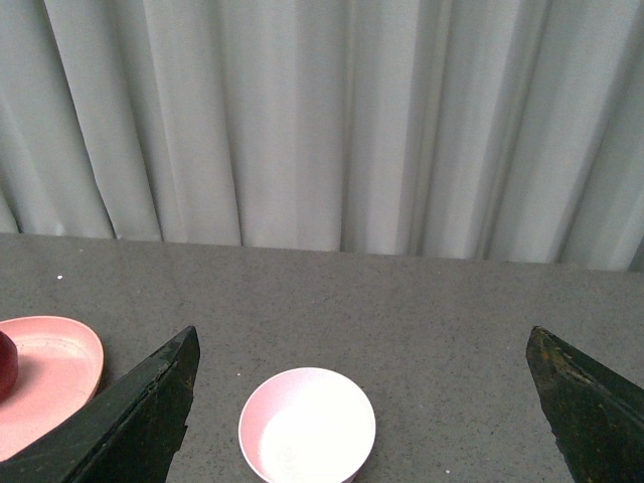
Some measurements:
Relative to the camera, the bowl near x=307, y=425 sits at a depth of 40.8 cm.
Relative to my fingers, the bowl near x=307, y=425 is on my left.
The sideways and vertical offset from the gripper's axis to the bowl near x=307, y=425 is 2.4 cm to the left and 29.3 cm down.
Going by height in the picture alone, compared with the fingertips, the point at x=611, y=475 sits lower.
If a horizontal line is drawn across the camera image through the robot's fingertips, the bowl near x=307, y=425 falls below it.
